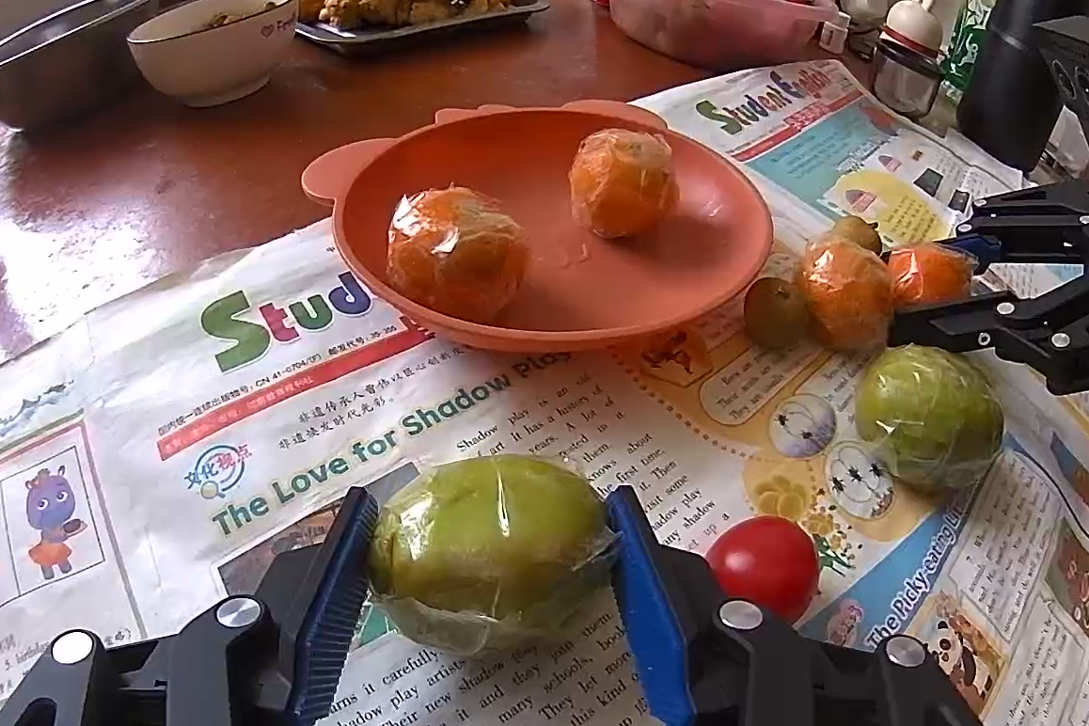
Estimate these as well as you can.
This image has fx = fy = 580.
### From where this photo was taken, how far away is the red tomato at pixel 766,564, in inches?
about 4.3 in

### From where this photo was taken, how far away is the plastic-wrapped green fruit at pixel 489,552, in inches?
about 3.8 in

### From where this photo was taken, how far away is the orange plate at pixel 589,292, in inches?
about 7.6 in

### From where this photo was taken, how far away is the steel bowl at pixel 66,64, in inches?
about 10.8 in

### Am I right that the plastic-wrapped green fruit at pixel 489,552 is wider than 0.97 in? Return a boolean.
true

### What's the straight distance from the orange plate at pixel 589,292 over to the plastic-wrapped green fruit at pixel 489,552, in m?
about 0.118 m

